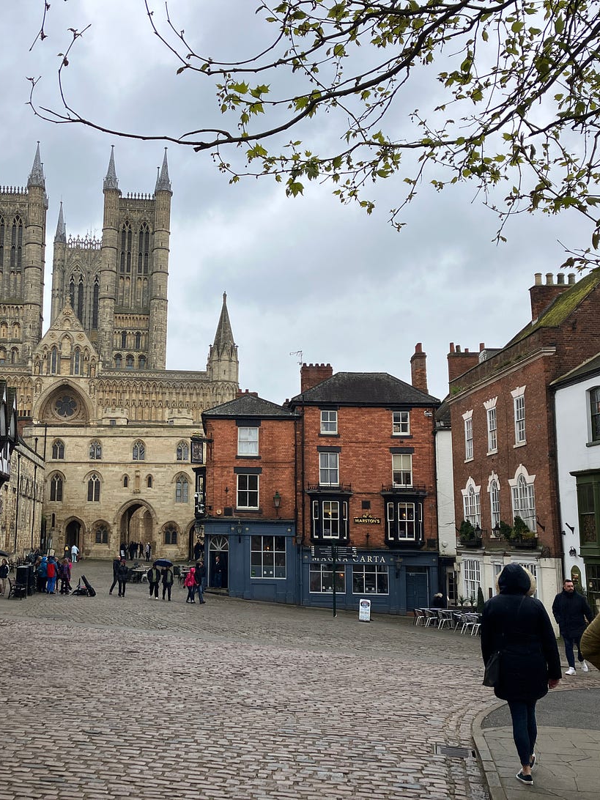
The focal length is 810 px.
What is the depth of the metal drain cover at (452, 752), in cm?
762.5
